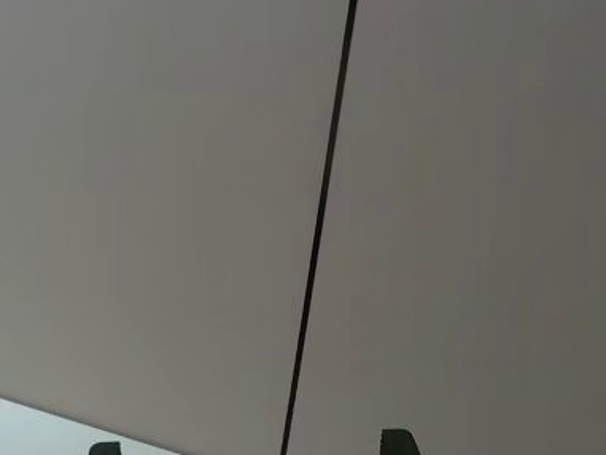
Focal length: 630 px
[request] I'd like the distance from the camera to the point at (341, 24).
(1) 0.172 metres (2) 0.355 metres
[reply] (2)
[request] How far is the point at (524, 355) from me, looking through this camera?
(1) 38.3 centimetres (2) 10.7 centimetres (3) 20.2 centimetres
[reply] (1)
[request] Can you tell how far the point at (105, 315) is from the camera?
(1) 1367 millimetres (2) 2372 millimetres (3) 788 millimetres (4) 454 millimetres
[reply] (4)
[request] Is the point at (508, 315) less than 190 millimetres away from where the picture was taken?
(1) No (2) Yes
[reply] (1)
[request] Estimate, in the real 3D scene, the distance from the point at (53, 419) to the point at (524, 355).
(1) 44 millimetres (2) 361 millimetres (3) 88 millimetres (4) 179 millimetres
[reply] (2)
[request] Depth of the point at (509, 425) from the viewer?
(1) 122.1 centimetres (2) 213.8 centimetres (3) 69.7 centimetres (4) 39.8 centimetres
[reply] (4)
